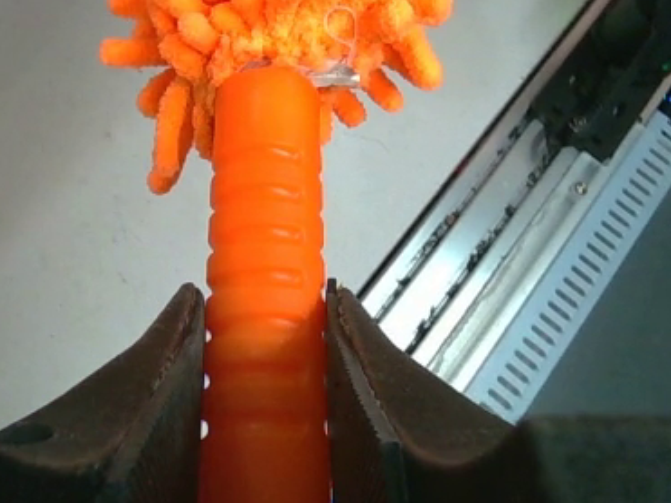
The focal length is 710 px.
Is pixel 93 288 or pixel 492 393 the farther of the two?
pixel 492 393

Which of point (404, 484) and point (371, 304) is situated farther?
point (371, 304)

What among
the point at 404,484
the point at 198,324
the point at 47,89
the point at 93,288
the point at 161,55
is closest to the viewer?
the point at 404,484

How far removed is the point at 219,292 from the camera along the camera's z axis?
0.134 m

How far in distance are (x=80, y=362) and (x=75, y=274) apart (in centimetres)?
5.7

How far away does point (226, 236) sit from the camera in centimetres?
13.8

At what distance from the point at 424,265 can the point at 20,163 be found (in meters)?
0.284

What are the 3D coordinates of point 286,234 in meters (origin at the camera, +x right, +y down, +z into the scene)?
(-0.010, -0.003, 0.137)

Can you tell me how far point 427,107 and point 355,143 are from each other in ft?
0.212

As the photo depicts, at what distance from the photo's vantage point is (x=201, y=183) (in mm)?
483

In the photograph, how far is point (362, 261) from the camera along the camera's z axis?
1.609 ft

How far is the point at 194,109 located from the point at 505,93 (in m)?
0.431

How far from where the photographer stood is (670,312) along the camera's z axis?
521 mm

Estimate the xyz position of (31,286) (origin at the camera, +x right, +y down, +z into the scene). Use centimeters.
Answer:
(-19.5, 2.3, 44.3)

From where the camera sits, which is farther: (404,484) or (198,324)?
(198,324)

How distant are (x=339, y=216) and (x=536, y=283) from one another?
145 mm

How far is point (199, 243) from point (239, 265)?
34.6cm

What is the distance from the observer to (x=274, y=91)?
14.6 centimetres

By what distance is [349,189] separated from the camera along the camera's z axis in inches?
19.80

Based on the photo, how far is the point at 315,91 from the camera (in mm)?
156

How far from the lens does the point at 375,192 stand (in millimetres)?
506

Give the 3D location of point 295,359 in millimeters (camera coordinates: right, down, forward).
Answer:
(-7, 19, 128)

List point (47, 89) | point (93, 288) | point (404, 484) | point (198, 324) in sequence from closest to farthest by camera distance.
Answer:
point (404, 484), point (198, 324), point (93, 288), point (47, 89)
